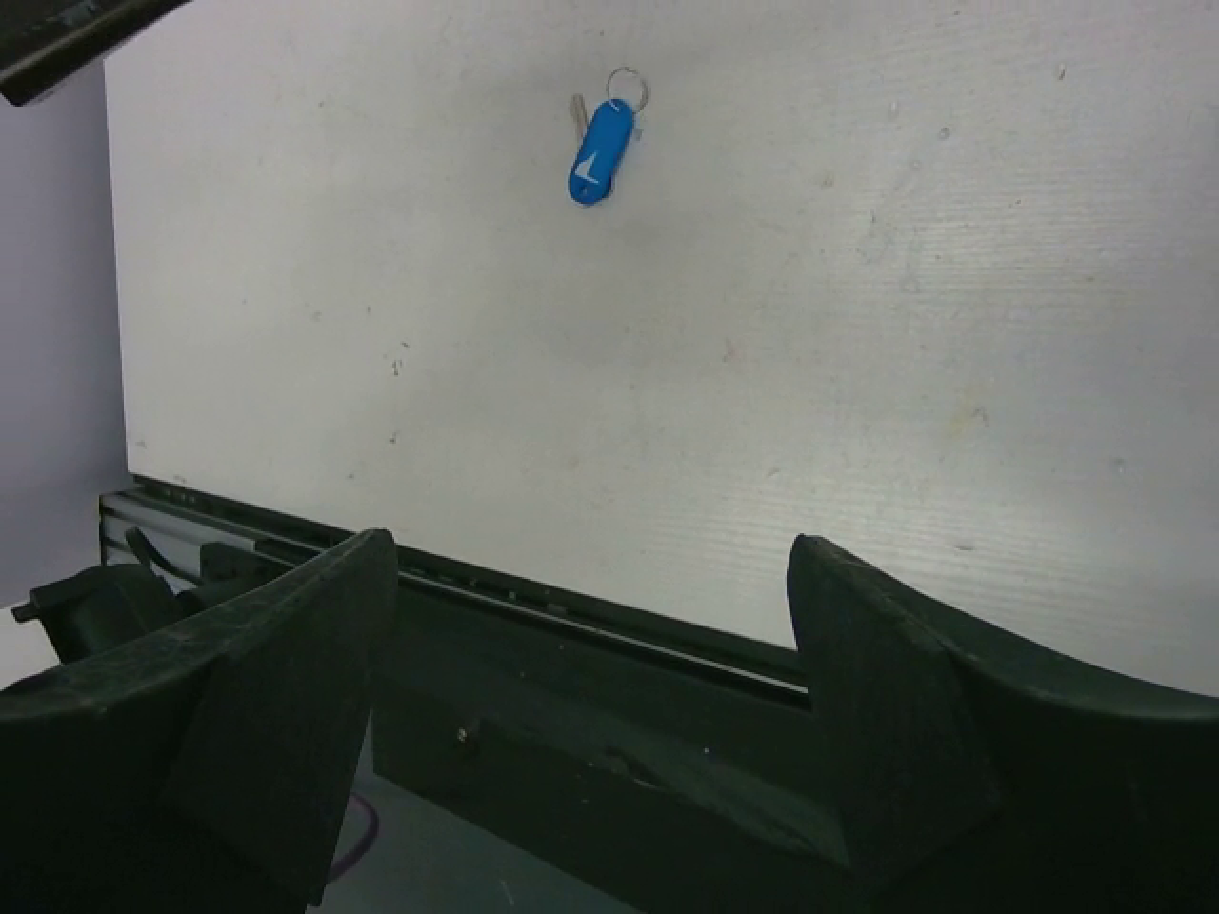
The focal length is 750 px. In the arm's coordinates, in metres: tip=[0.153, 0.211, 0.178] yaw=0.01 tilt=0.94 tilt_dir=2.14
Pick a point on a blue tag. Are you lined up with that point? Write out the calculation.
Blue tag: pixel (591, 181)
Going straight down, the gripper lands at: (866, 462)
Error right in the picture ≈ -0.126 m
Error up in the picture ≈ 0.122 m
Picture right, in the arm's axes = (cos(yaw), sin(yaw)) = (cos(0.01), sin(0.01)) = (1.000, 0.010)
Picture up, in the arm's axes = (-sin(yaw), cos(yaw)) = (-0.010, 1.000)
Move = error right × picture right + error up × picture up = -0.126 × (1.000, 0.010) + 0.122 × (-0.010, 1.000) = (-0.127, 0.121) m
Target = tip + move = (0.153, 0.211) + (-0.127, 0.121) = (0.026, 0.332) m
Distance to move = √((-0.127)² + 0.121²) = 0.175 m
Lined up (within 0.02 m)? 0.175 ≥ 0.02, so no
